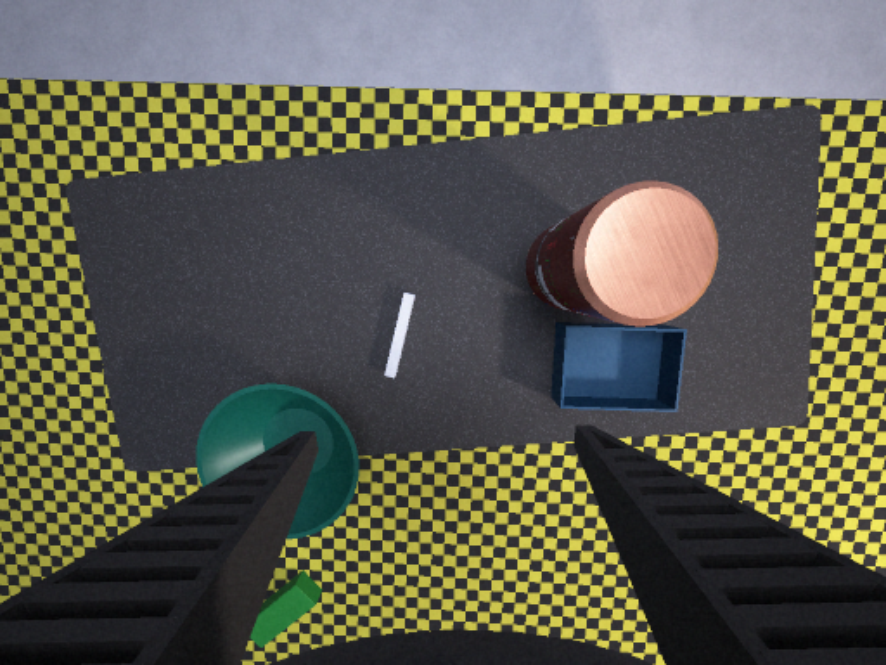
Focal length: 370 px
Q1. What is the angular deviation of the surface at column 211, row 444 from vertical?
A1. 33 degrees

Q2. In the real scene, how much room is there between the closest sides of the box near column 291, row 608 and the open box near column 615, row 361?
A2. 26.7 cm

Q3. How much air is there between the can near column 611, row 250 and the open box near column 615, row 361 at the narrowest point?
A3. 1.1 cm

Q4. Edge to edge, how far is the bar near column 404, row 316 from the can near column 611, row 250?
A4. 8.8 cm

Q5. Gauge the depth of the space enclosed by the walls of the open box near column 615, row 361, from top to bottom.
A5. 2.5 cm

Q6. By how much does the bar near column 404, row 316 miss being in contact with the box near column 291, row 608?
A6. 19.7 cm

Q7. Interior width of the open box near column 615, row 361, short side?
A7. 5.8 cm

